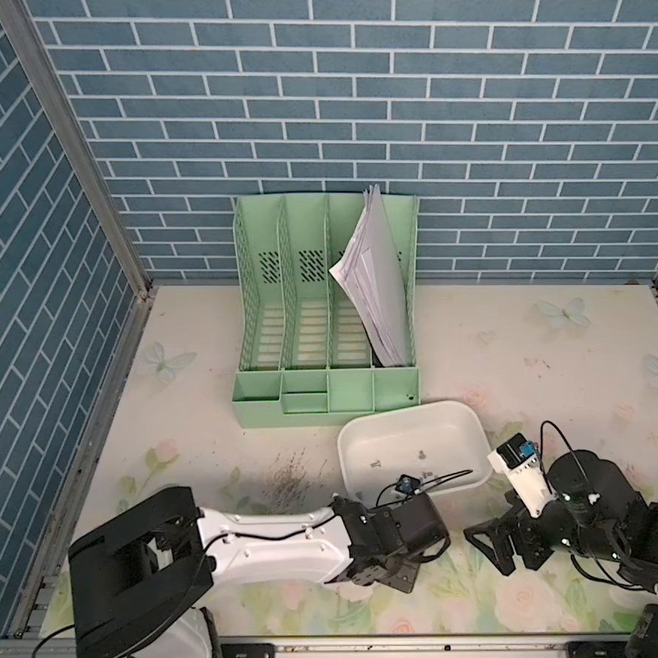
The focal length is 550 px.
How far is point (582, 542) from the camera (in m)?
0.602
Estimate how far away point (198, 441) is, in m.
0.981
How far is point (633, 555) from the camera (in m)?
0.550
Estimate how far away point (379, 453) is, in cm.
96.2
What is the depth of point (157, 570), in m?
0.519
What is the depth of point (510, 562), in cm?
65.6
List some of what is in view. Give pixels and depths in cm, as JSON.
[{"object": "green plastic file organizer", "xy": [304, 353], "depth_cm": 110.4}]
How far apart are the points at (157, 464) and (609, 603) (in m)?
0.761
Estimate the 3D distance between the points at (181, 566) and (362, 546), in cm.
21.6
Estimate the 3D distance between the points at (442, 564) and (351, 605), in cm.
15.2
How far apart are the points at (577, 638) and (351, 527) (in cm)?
41.4
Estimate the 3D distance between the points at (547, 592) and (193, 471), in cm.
60.2
